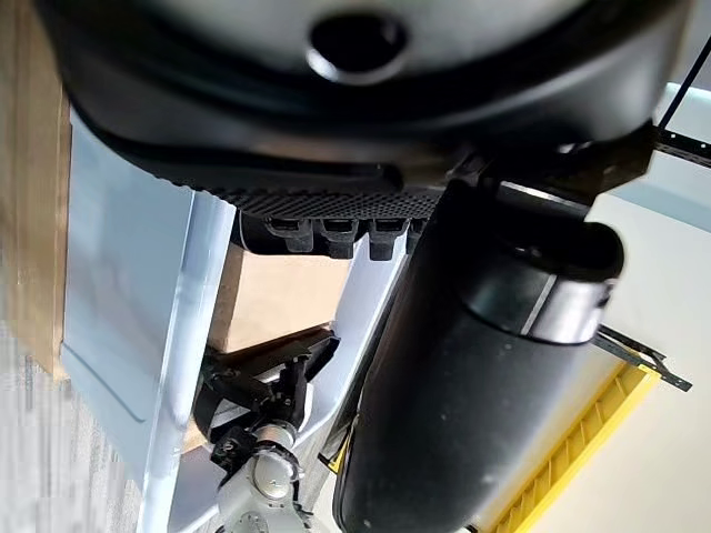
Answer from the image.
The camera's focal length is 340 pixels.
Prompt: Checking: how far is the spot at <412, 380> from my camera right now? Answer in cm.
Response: 6.9 cm

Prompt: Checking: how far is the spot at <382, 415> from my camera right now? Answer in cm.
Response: 7.8 cm

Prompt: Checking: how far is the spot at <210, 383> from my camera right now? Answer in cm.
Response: 42.3 cm

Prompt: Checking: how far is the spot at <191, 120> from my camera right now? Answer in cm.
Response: 5.3 cm

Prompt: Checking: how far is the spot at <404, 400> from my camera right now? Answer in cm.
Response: 7.1 cm

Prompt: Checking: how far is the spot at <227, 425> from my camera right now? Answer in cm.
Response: 42.3 cm

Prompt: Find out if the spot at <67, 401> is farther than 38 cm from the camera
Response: yes

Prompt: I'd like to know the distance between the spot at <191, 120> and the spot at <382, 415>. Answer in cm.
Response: 6.9 cm

